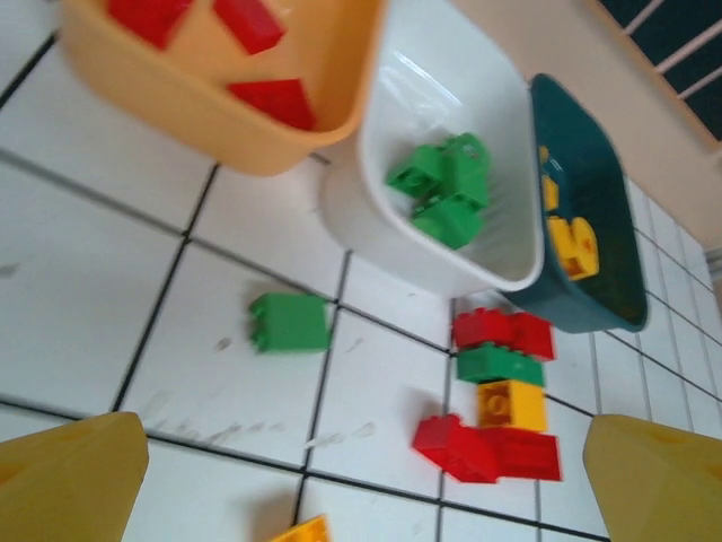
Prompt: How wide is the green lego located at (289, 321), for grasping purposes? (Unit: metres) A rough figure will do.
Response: roughly 0.04 metres

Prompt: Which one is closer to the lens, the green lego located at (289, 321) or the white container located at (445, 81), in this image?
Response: the green lego

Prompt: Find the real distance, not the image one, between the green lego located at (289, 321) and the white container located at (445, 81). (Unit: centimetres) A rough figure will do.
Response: Roughly 30 centimetres in a straight line.

